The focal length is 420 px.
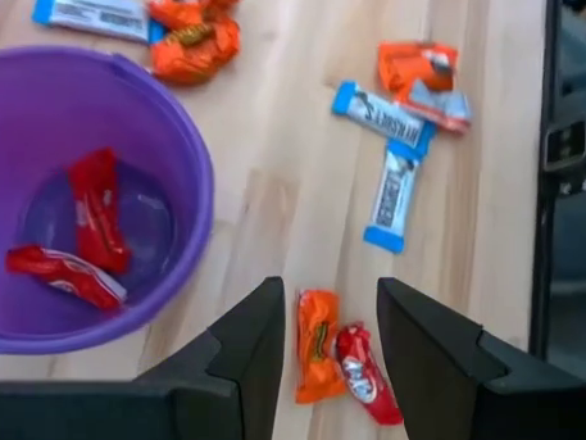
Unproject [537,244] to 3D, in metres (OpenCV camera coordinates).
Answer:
(0.231, 0.023, 0.388)

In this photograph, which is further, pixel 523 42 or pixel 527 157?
pixel 523 42

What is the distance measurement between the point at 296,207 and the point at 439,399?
274mm

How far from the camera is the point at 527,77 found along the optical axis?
16.90 inches

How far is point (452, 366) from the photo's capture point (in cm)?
6.6

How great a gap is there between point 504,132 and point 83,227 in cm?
38.3

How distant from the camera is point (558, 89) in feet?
1.418

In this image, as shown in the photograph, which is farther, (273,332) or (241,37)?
(241,37)

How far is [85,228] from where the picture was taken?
281mm

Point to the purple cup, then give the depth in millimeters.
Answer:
(36, 194), 293 millimeters

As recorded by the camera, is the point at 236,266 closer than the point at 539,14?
Yes

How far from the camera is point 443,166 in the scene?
15.03 inches

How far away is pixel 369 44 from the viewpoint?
39.1 centimetres

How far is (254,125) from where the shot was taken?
0.347m

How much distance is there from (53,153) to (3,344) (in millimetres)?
143

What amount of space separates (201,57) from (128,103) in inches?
4.31

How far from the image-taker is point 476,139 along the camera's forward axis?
397mm

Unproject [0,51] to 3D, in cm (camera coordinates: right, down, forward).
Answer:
(-14.1, -8.1, 19.8)
